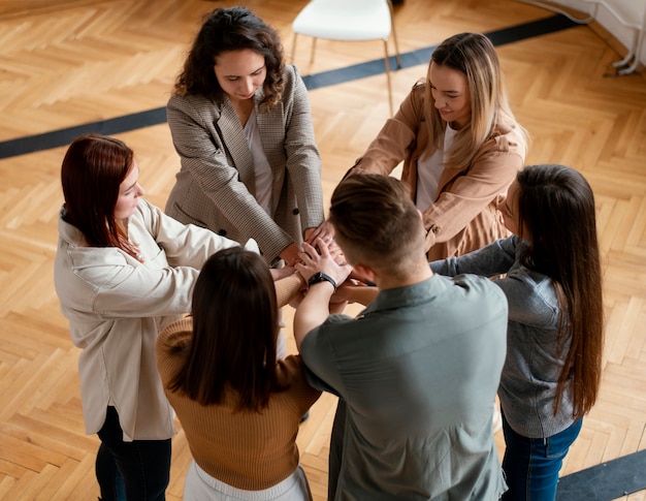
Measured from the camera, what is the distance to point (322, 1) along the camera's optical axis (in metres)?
4.70

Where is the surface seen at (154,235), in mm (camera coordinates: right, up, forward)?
(-451, 41, 2283)

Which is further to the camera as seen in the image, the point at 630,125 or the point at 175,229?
the point at 630,125

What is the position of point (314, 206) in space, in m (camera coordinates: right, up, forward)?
(-0.03, 0.14, 2.62)

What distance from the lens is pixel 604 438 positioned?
10.1 feet

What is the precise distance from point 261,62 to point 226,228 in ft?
1.86

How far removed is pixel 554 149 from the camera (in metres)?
4.43

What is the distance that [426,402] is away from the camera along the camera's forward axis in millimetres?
1625

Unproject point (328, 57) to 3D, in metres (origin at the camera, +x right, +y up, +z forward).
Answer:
(0.03, 1.19, 5.24)

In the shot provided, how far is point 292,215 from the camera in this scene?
2.75m

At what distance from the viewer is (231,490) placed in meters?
1.90

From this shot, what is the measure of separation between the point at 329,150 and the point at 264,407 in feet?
9.59

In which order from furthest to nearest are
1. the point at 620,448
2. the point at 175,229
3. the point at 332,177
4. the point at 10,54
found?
the point at 10,54 → the point at 332,177 → the point at 620,448 → the point at 175,229

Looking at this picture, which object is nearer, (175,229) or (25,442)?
(175,229)

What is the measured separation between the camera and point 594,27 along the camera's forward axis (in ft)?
17.6

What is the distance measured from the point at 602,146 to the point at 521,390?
8.82 ft

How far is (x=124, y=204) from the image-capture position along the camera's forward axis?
2035 mm

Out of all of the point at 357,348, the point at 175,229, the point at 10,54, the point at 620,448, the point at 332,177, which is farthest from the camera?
the point at 10,54

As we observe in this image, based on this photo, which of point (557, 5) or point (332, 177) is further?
point (557, 5)

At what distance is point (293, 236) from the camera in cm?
279

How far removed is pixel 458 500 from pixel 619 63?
12.5ft

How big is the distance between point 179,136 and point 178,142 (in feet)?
0.07

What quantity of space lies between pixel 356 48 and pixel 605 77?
58.9 inches
